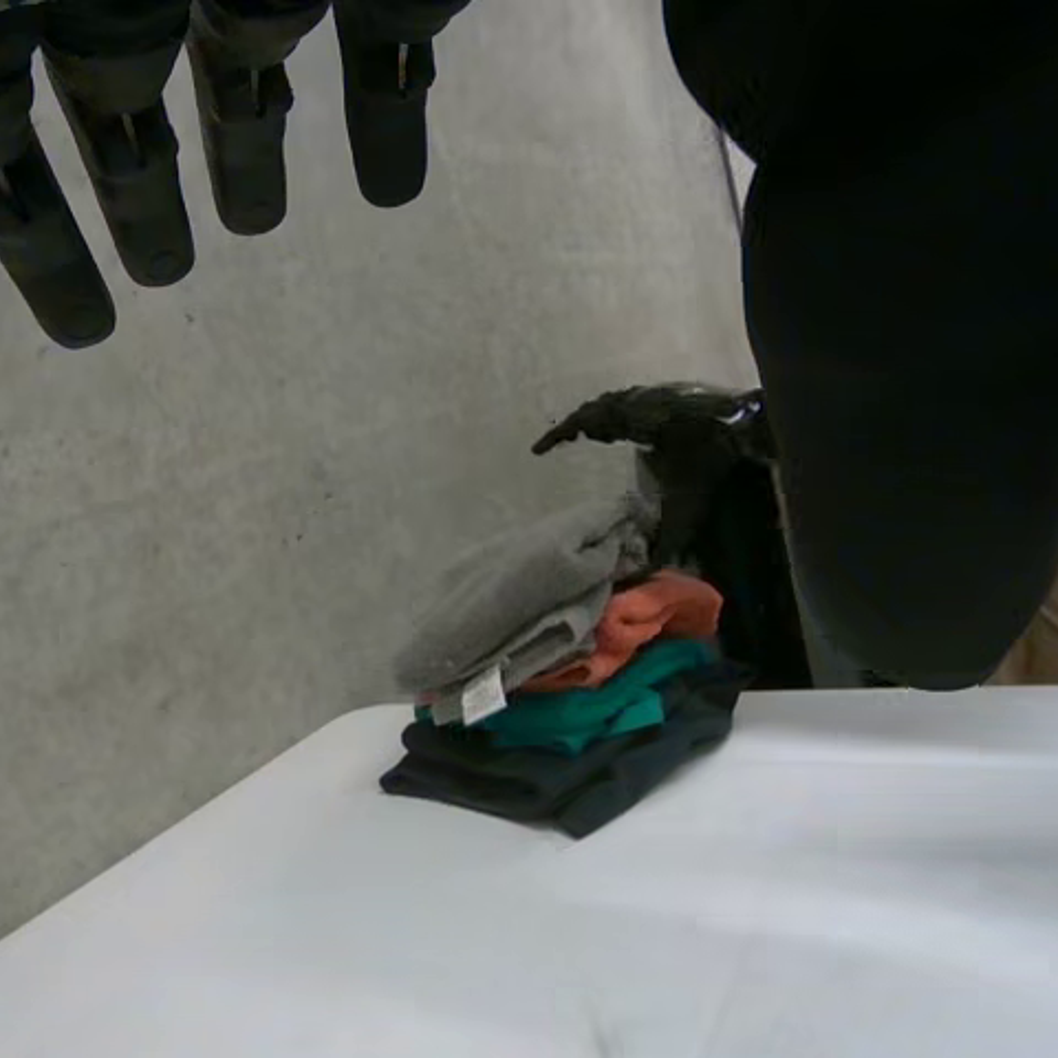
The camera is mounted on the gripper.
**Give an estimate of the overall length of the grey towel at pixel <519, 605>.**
213mm

